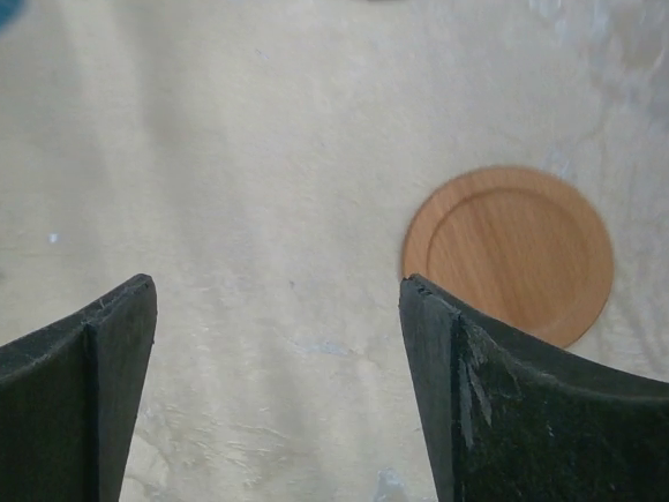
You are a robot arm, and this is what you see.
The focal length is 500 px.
Question: how far is the orange coaster seen at (509, 245) off the gripper centerline, left or right? No need to be exact. Say it as you would aloud.
Answer: Right by ten centimetres

Question: What's the z-distance of the orange coaster seen at (509, 245) from the camera? No need to be exact. Say it as you would aloud.
Answer: Twenty-three centimetres

